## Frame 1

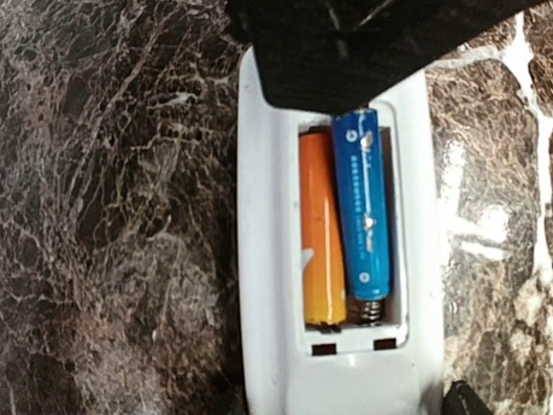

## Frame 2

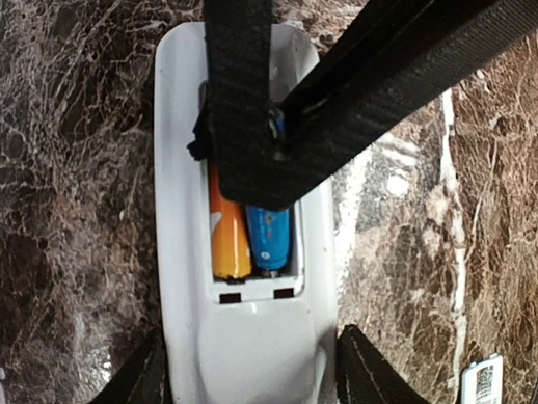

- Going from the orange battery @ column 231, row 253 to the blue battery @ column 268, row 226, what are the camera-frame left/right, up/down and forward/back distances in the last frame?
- 0.9 cm to the right, 0.7 cm up, 0.1 cm forward
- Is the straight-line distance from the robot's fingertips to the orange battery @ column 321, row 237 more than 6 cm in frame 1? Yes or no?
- no
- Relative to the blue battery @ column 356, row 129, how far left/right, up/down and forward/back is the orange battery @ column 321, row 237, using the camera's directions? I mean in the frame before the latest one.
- 0.8 cm to the left, 2.3 cm down, 0.1 cm back
